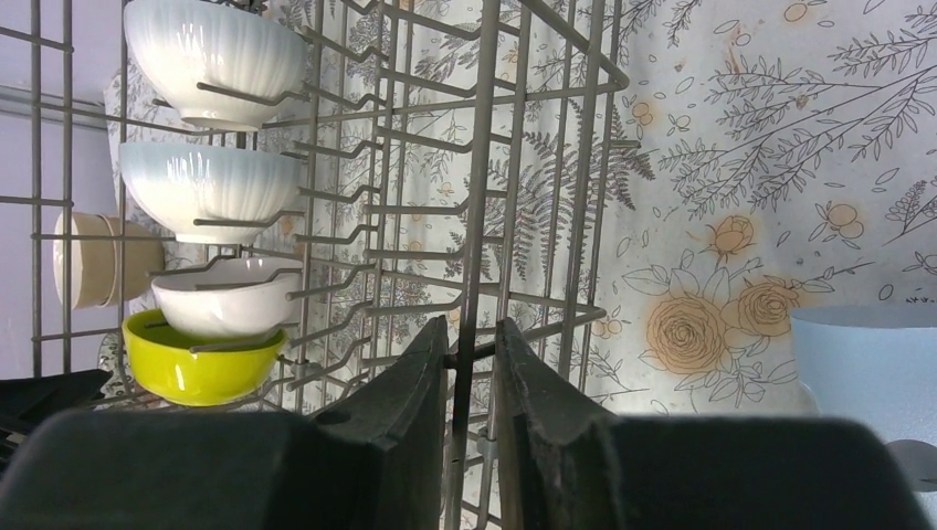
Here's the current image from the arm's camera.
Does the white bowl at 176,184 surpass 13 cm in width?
Nope.

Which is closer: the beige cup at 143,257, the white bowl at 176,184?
The white bowl.

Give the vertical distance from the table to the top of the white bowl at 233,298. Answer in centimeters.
12.6 cm.

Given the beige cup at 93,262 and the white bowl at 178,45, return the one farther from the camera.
The beige cup.

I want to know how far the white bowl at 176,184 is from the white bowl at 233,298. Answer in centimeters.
8.1 cm.

